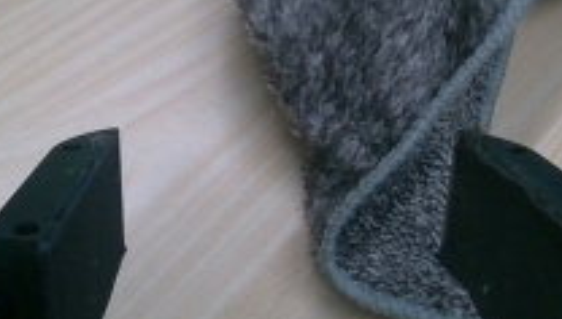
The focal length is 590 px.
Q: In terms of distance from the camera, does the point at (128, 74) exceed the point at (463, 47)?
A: yes
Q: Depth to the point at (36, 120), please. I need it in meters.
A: 0.181
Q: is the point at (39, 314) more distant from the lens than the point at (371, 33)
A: no
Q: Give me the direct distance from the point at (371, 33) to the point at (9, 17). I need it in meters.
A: 0.128
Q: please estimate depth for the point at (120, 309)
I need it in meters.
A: 0.154
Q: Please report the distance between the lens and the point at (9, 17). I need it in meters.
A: 0.202
